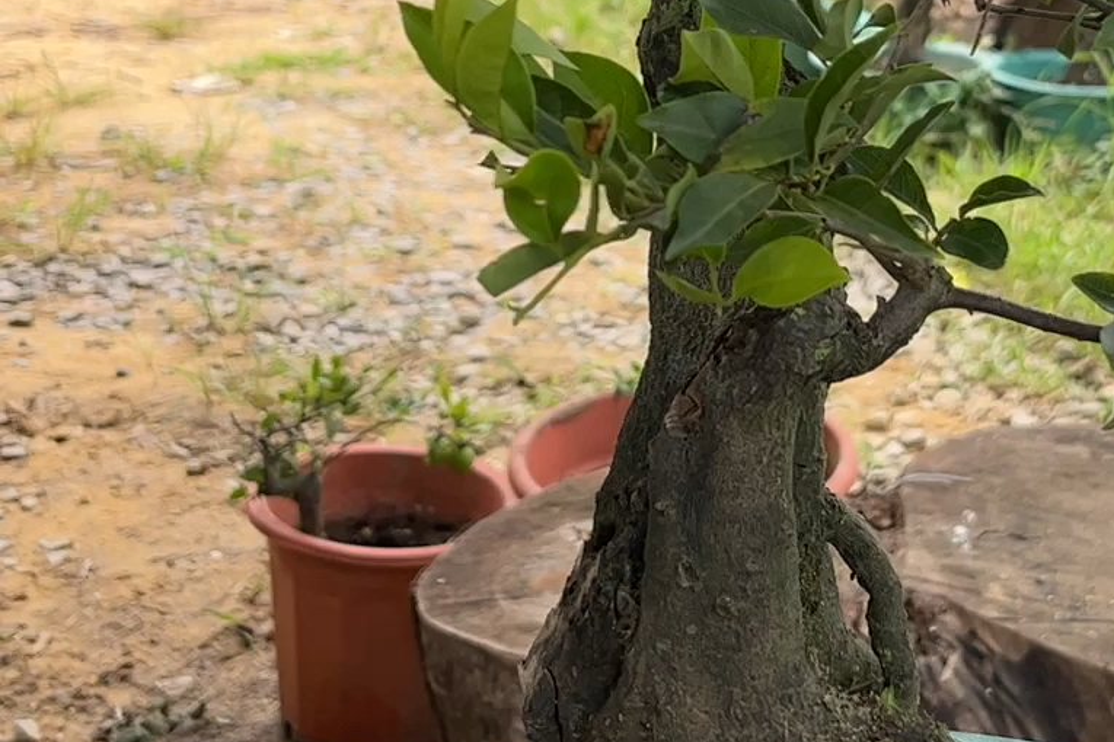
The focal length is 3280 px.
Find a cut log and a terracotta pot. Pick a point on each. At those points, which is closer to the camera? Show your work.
Cut log: pixel (1078, 624), depth: about 134.5 cm
Terracotta pot: pixel (600, 434), depth: about 177.1 cm
Comparison: 134.5 < 177.1
Closer: cut log
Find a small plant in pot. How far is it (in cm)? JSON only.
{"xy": [358, 543], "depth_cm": 175.9}
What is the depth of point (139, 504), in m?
2.070
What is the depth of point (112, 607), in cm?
191.8
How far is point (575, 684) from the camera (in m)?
0.901
